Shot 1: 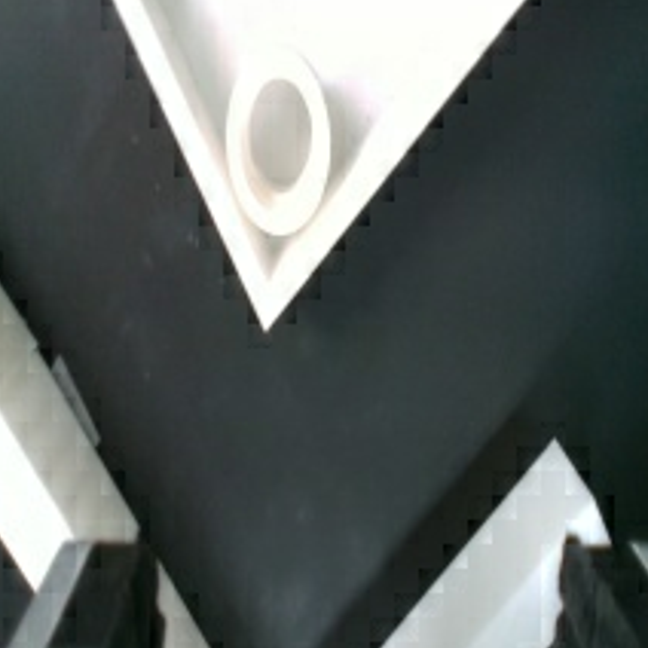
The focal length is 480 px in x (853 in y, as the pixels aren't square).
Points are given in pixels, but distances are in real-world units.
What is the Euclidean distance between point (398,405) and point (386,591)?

~0.050 meters

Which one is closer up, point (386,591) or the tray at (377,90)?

The tray at (377,90)

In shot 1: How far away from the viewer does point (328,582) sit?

~0.211 meters

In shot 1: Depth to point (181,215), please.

~0.182 meters

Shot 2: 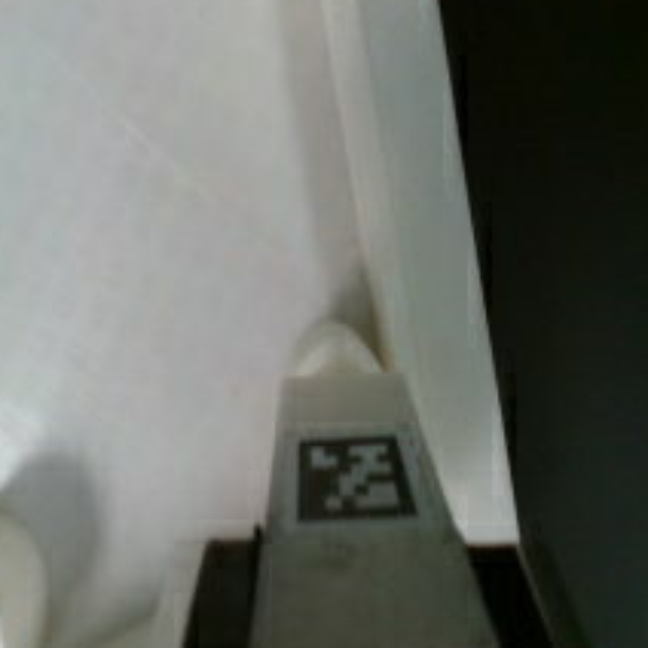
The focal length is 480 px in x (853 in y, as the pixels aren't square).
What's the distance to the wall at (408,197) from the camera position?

~0.134 meters

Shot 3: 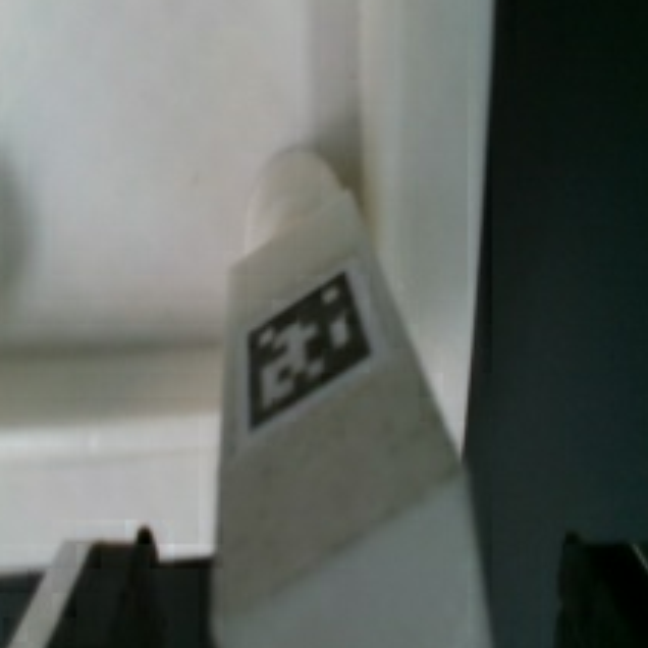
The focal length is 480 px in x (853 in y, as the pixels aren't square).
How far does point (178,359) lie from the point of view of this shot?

~0.147 meters

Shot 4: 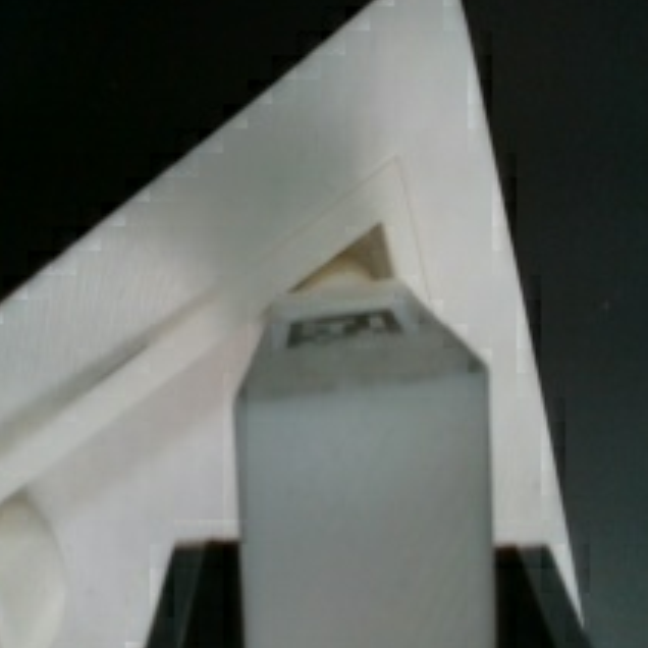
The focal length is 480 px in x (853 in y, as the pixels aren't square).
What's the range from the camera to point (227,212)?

~0.117 meters

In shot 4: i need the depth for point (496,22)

~0.134 meters

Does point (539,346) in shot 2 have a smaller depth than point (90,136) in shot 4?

No

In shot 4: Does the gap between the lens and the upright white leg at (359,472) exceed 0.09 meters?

No

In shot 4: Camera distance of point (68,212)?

~0.146 meters

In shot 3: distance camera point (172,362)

~0.146 meters

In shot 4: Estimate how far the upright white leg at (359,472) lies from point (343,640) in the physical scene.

~0.013 meters

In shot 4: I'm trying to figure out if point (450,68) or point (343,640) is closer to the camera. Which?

Point (343,640)

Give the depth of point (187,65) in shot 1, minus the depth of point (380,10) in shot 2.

0.042 meters

